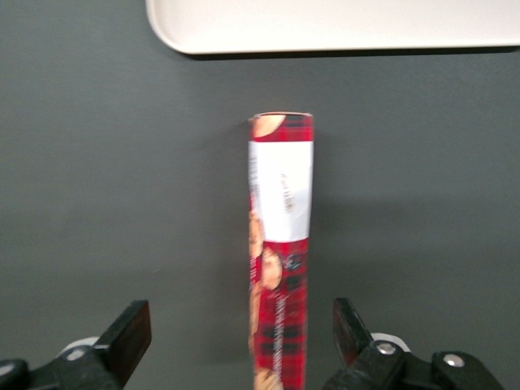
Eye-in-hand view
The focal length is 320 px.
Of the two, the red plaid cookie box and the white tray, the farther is the white tray.
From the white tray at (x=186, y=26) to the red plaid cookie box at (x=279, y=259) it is 219 millimetres.
